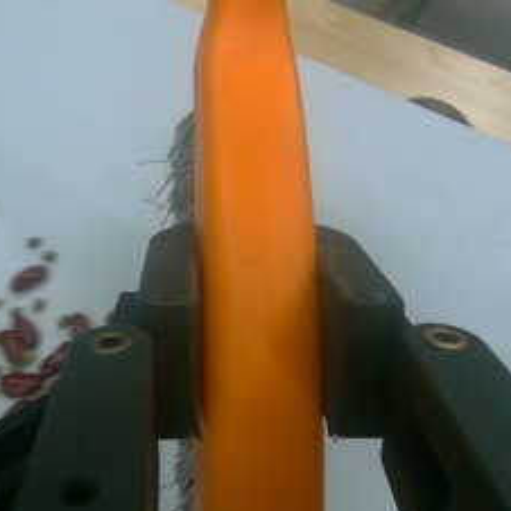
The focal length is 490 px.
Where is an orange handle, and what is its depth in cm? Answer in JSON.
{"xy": [256, 503], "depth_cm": 8.2}
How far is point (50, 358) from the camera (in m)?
0.190
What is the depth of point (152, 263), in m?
0.092
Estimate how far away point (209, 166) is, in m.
0.091
